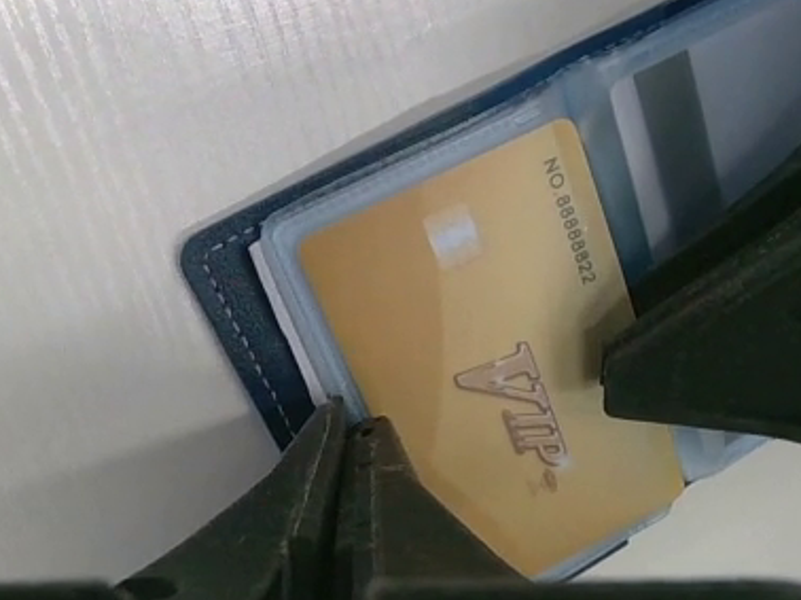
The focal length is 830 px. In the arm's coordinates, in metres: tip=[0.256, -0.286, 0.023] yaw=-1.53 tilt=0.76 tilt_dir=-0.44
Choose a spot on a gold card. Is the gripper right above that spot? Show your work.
Gold card: at (473, 297)
Going straight down, the gripper lands at: (338, 420)
Error right in the image ≈ 0.022 m
Error up in the image ≈ 0.023 m
Image right, in the arm's axes = (cos(yaw), sin(yaw)) = (cos(-1.53), sin(-1.53)) = (0.041, -0.999)
Image up, in the arm's axes = (-sin(yaw), cos(yaw)) = (0.999, 0.041)
Move = error right × image right + error up × image up = 0.022 × (0.041, -0.999) + 0.023 × (0.999, 0.041) = (0.024, -0.021) m
Goal = tip + move = (0.256, -0.286) + (0.024, -0.021) = (0.280, -0.307) m
Length of the move = √(0.024² + (-0.021)²) = 0.032 m
Lined up (within 0.02 m)? 0.032 ≥ 0.02, so no
